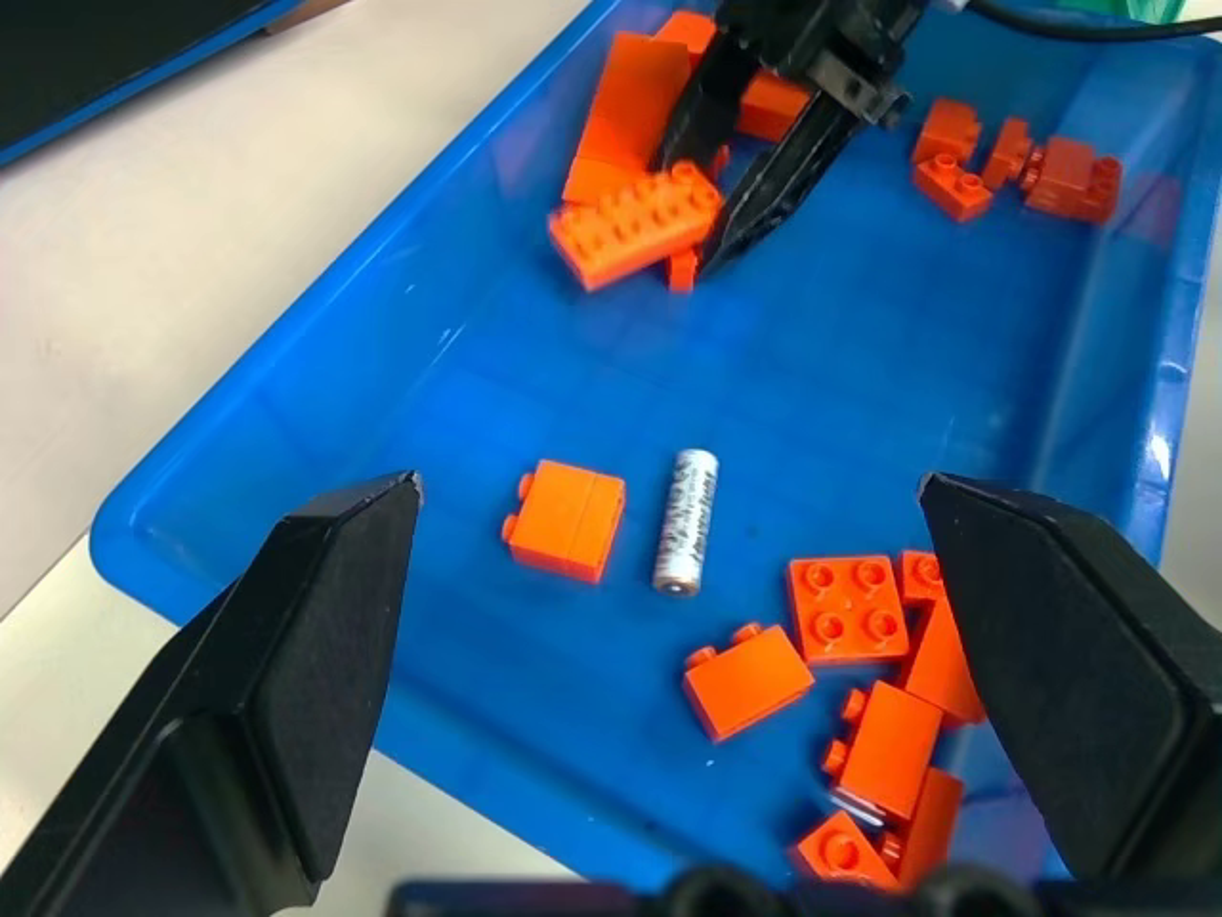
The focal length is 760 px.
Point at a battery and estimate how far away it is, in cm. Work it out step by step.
Location: (682, 520)
Opposite edges: (664, 517), (709, 525)
Size in pixels = sqrt((709 - 664)^2 + (525 - 517)^2) = 46 px
Real size: about 1.4 cm
Depth = focal length * real size / size in pixels = 760 * 1.4 / 46 = 23.1 cm
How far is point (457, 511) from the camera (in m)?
0.24
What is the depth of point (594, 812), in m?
0.15
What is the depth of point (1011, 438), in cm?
25.0
